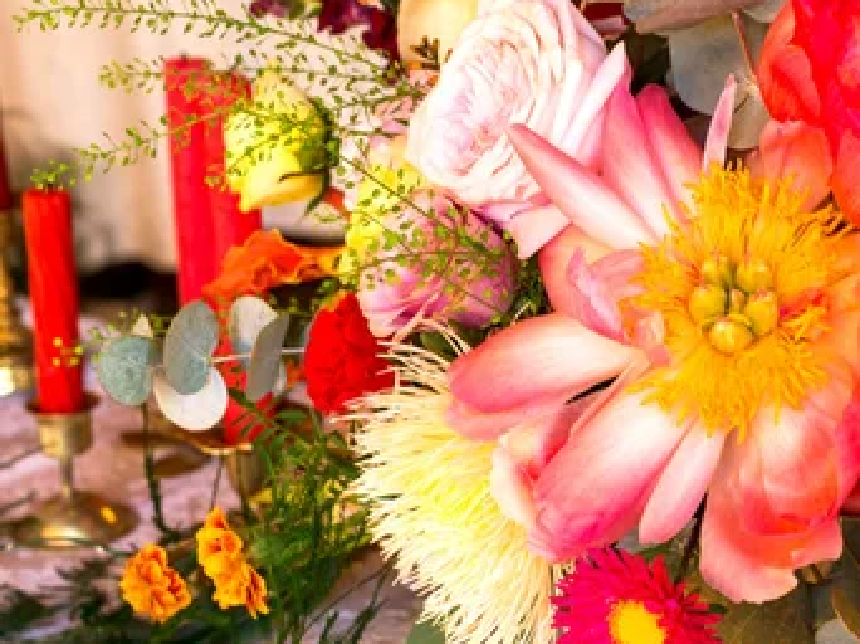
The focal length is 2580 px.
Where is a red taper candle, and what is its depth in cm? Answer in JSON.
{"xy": [202, 172], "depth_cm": 103.1}
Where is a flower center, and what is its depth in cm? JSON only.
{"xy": [740, 300], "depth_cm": 75.6}
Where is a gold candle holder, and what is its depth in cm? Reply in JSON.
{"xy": [71, 501], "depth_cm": 107.3}
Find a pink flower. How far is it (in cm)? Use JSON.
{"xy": [702, 355], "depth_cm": 75.6}
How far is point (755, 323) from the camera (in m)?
0.750
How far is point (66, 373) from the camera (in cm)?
104.2
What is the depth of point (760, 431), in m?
0.769
